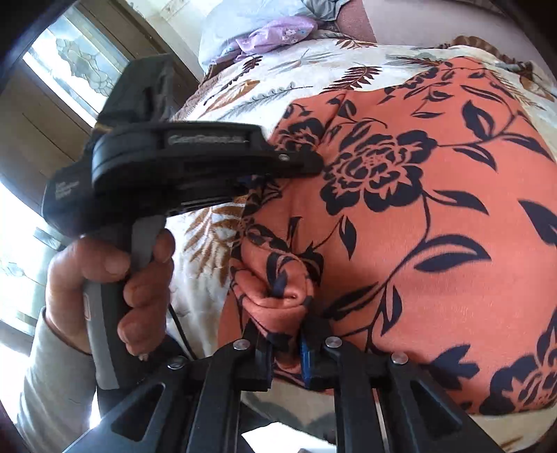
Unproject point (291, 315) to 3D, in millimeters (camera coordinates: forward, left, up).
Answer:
(86, -4, -30)

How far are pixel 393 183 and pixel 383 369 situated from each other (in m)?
0.091

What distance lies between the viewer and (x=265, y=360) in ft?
0.247

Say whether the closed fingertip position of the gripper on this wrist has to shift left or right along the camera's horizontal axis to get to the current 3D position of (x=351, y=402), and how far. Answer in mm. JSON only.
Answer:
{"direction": "right", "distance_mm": 20}

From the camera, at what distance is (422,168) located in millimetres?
95

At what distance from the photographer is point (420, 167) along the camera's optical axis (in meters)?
0.095

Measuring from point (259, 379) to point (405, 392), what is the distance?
5.2 cm

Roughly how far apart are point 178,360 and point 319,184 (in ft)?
0.401

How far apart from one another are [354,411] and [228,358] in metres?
0.048

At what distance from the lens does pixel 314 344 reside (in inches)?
3.22

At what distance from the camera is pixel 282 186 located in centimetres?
14.0

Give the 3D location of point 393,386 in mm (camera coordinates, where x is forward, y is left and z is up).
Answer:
(55, -39, -50)

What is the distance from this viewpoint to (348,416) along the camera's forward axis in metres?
0.044

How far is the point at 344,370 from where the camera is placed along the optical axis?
0.064 m

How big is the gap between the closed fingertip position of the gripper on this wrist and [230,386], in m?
0.075

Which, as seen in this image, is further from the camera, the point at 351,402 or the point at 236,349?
the point at 236,349

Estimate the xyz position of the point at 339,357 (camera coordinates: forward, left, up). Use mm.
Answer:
(71, -22, -43)

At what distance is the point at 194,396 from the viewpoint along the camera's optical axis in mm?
61

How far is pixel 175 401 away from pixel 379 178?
5.45 inches

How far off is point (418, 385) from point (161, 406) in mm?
87

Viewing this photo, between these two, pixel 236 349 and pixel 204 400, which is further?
pixel 236 349

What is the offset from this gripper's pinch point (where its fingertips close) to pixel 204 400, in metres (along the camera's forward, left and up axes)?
(-0.079, 0.025, -0.012)

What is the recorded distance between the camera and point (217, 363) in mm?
67
